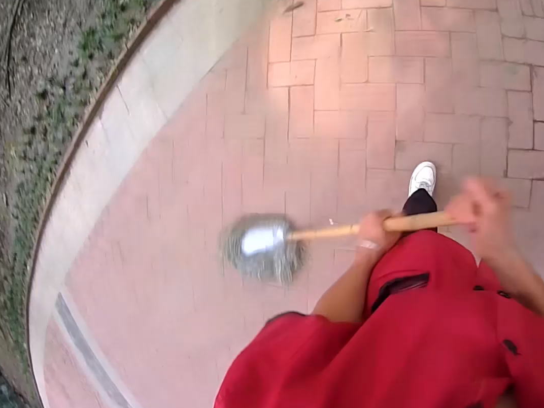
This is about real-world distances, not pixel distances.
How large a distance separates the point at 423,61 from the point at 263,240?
1015 millimetres

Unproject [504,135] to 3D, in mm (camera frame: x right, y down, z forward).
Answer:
(901, -255, 949)

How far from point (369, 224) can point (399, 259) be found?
3.95 inches

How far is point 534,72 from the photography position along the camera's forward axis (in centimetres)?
83.4

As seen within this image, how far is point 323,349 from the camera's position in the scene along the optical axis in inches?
9.51

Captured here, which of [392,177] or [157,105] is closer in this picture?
[392,177]

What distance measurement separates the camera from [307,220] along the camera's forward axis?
4.452 ft

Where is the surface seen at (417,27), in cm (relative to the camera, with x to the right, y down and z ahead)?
(57.9, -71.3, 101.7)

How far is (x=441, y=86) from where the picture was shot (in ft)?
3.375

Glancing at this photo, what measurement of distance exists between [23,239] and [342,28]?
377.6cm

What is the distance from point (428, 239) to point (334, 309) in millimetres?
213

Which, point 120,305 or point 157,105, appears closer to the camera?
point 157,105

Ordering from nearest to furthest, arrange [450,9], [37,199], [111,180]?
[450,9]
[111,180]
[37,199]

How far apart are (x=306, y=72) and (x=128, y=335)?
215.5 cm

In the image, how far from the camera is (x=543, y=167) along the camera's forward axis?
2.913ft

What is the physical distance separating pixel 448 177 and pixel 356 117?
44.6 cm

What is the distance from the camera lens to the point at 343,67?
1177 millimetres

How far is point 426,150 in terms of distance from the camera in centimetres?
109.6

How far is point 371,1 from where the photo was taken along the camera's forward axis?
3.503ft

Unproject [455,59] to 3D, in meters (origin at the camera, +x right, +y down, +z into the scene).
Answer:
(0.716, -0.562, 0.981)

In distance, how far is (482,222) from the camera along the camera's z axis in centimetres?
30.5

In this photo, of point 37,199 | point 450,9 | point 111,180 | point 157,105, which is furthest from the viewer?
point 37,199
